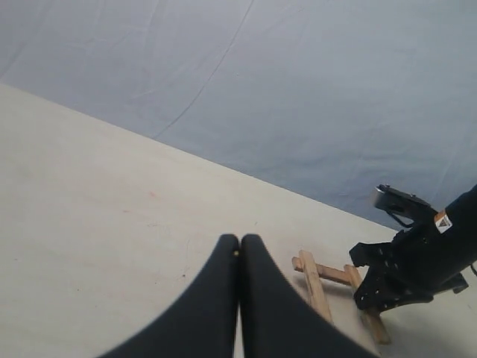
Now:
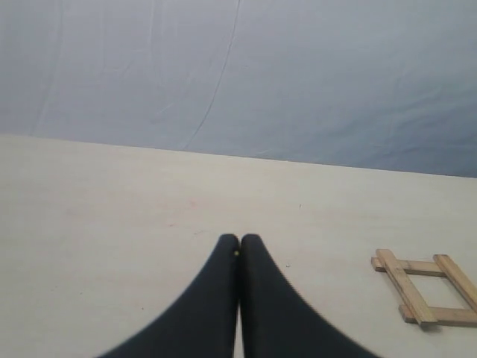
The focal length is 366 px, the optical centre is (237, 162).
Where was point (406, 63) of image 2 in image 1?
[382, 116]
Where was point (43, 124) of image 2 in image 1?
[14, 73]
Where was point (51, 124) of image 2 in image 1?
[23, 75]
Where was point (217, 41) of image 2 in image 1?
[215, 43]
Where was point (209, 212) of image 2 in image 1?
[168, 207]
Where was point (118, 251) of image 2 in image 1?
[66, 225]
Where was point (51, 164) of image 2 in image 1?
[13, 117]
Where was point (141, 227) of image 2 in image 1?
[95, 205]
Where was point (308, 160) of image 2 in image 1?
[271, 181]
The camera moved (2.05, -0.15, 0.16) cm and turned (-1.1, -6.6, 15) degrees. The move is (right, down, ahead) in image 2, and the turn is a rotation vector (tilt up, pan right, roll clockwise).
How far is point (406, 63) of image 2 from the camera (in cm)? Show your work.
Match in image 1: (382, 116)
Lens distortion: small
Corrected for the turn = (382, 116) rotated by (1.1, 6.6, -15) degrees = (414, 63)
Shift in x = 414 - 406 = 8 px, too small to triangulate
Depth ≈ 78.3 cm
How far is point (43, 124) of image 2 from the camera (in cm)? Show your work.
Match in image 1: (14, 73)
Lens distortion: small
Corrected for the turn = (14, 73) rotated by (1.1, 6.6, -15) degrees = (52, 123)
Shift in x = 52 - 43 = 9 px, too small to triangulate
Depth ≈ 78.2 cm
